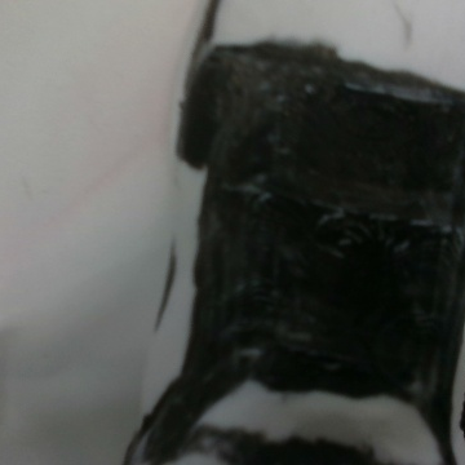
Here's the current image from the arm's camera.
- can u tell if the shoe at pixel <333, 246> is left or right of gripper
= right
